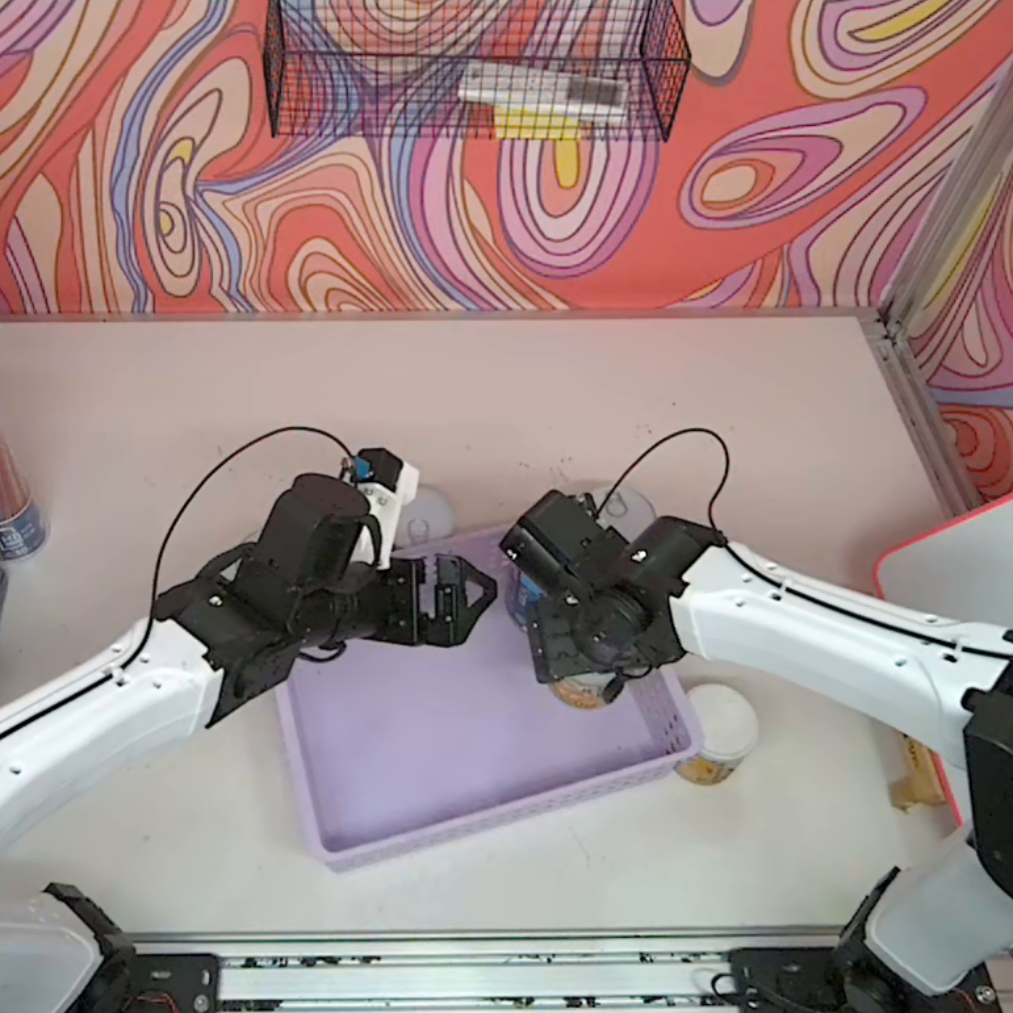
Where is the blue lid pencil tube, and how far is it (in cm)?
(17, 527), 97.1 cm
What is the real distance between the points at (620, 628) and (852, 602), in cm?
14.3
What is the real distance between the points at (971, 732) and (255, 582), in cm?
41.3
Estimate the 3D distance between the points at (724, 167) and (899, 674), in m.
0.750
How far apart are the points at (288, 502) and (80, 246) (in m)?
0.682
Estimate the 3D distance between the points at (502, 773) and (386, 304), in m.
0.620
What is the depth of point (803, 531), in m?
1.033
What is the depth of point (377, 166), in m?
1.106
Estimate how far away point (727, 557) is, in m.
0.599
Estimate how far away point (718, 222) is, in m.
1.162
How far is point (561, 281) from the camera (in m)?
1.235
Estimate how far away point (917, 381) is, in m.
1.228
